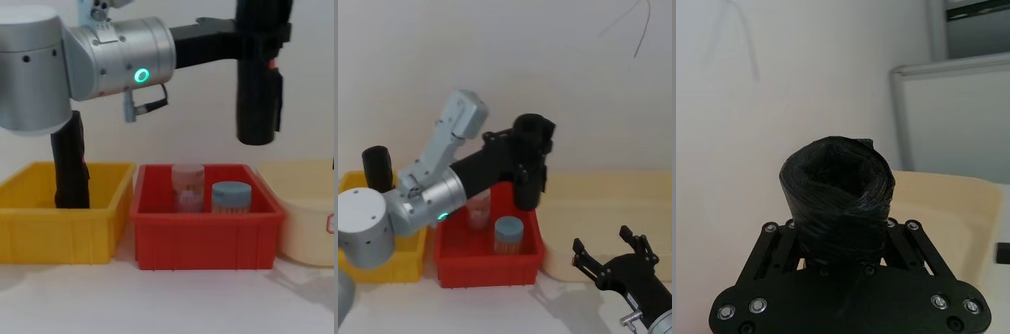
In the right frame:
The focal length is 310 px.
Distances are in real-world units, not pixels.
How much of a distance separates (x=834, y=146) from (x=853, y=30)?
0.578 metres

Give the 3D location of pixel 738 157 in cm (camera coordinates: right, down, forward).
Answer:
(-15.1, -1.3, 44.1)

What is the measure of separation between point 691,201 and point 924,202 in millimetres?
418

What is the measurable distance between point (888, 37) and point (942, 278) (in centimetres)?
77.3

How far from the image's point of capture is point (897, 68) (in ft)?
2.739

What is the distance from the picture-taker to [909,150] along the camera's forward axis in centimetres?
93.5

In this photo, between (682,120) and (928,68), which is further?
(928,68)

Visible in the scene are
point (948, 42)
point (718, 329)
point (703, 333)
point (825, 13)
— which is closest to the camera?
point (718, 329)

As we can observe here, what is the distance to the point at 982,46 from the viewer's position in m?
0.968

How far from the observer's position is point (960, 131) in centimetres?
83.4

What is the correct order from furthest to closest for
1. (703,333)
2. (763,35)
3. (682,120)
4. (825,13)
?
(825,13) → (763,35) → (703,333) → (682,120)

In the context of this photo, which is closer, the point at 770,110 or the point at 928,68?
the point at 770,110

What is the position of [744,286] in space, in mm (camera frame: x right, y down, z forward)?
(-36, 43, 110)

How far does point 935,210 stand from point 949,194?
0.153 ft

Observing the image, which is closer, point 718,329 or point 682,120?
point 718,329

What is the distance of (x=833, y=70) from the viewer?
608 mm

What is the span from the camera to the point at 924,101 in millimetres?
844

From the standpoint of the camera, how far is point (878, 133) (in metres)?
0.814

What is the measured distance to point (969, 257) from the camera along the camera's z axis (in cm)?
50.8

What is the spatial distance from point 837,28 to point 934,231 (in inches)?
16.65

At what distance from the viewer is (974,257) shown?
0.504m

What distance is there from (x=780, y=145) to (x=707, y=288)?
24.0 cm

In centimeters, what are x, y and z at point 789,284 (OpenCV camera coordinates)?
(-1.9, 4.3, 11.1)
